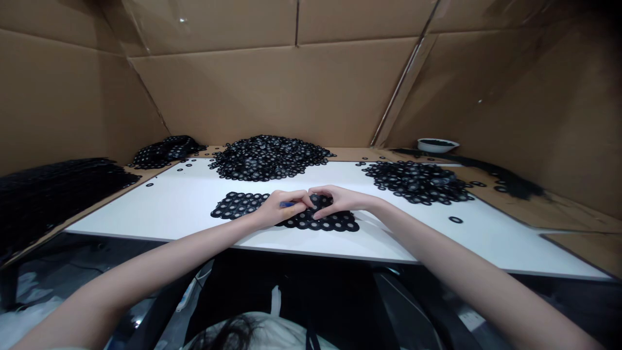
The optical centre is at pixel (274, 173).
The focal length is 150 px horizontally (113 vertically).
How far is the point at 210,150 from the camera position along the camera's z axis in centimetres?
70.1

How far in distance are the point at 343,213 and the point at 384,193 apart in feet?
0.51

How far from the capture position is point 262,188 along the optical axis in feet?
1.33

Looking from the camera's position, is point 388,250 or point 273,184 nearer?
point 388,250

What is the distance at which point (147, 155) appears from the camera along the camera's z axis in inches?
21.93

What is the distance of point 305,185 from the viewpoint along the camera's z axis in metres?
0.42

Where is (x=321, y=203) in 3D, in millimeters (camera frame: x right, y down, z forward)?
(98, 83, 316)

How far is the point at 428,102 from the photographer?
20.50 inches

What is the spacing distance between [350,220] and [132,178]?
61.6 centimetres

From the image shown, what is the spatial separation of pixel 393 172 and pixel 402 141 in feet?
1.00

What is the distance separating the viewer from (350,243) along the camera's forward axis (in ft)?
0.84

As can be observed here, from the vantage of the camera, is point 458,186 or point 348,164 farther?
point 348,164

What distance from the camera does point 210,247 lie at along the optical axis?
0.23m

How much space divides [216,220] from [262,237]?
5.38 inches

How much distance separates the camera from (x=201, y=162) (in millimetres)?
591

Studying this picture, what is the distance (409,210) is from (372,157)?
319mm

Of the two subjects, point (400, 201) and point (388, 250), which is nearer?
point (388, 250)

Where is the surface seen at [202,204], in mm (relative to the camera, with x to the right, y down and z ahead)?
(-184, 103, 391)

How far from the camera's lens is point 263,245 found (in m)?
0.26

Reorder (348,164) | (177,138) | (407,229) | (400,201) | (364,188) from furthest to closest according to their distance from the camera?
(177,138) → (348,164) → (364,188) → (400,201) → (407,229)

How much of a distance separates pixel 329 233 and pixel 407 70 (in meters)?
0.69

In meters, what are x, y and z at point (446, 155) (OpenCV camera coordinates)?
(0.636, -0.089, 0.558)

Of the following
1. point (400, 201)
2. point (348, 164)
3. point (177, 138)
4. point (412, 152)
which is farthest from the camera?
point (177, 138)
